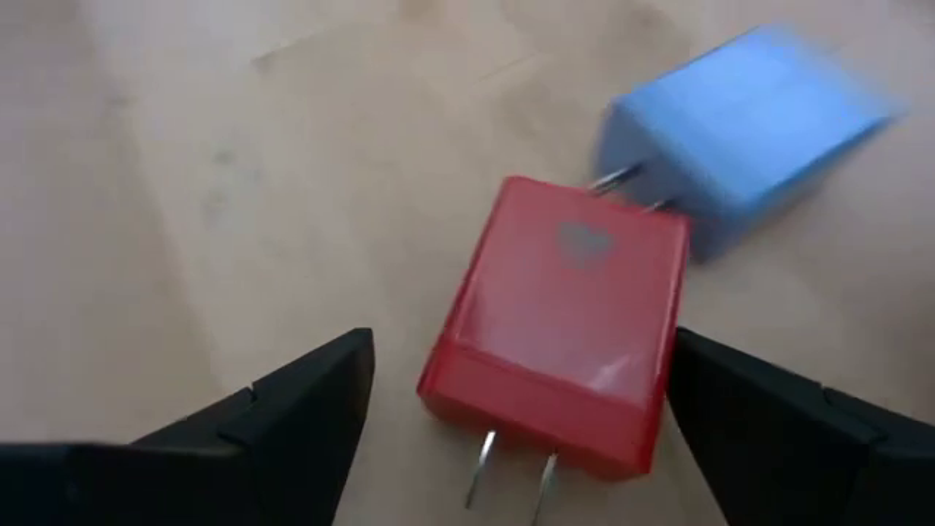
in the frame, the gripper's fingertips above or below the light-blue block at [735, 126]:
Below
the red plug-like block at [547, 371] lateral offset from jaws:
Right: 0.4 centimetres
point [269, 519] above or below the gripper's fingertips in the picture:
Below
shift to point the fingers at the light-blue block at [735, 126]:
Right: 5.4 centimetres, then up: 4.7 centimetres
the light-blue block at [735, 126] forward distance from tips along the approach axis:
2.4 centimetres
